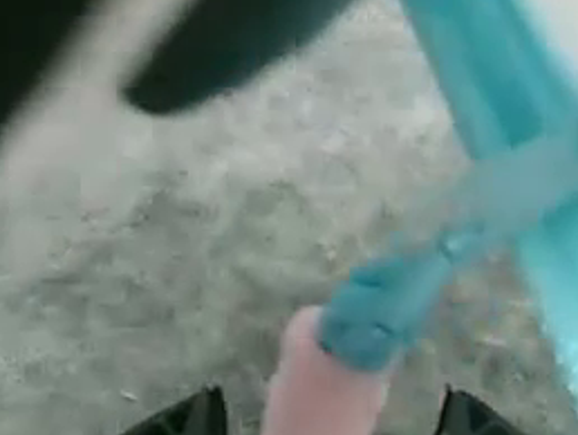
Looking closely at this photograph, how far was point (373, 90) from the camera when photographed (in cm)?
22.5

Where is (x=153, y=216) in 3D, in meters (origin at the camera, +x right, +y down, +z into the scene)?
(-0.027, 0.000, 0.204)

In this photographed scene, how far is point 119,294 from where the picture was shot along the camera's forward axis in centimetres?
19.7

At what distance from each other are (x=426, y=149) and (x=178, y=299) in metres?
0.066

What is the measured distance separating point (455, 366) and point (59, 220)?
8.5 centimetres

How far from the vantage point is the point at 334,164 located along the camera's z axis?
0.216 m

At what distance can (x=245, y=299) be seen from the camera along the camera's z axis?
201 millimetres

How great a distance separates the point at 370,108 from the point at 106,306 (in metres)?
0.073

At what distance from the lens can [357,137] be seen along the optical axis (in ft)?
0.721

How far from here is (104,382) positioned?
0.191 metres

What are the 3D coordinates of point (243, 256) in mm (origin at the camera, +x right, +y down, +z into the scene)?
(-9, 8, 204)

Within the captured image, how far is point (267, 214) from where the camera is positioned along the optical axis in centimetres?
20.9

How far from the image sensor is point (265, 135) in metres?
0.216

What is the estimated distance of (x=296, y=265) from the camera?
0.675 ft

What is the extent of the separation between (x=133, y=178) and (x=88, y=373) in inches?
1.62

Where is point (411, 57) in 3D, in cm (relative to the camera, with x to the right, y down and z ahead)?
(2.8, -3.6, 23.2)
